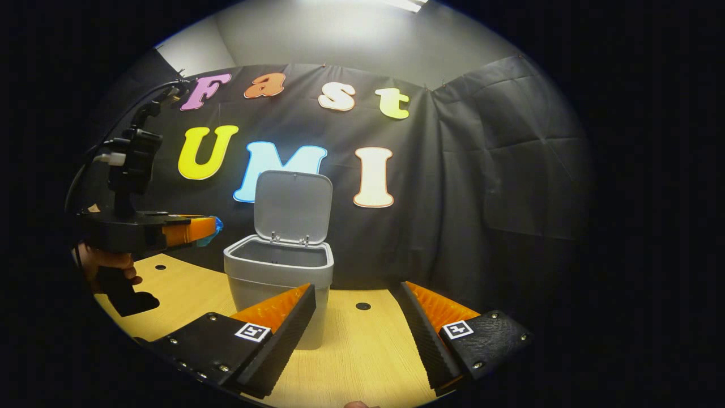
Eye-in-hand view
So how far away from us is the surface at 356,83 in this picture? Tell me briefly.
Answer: About 76.7 centimeters.
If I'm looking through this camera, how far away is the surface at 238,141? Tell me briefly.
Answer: Close to 61.1 centimeters.
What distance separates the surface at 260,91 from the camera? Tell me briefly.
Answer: The surface at 260,91 sits about 63.2 centimeters away.
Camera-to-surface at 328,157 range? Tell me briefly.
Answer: About 71.5 centimeters.
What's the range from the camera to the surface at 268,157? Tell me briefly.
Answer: Approximately 64.9 centimeters.
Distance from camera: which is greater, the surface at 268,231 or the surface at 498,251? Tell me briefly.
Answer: Farther: the surface at 498,251
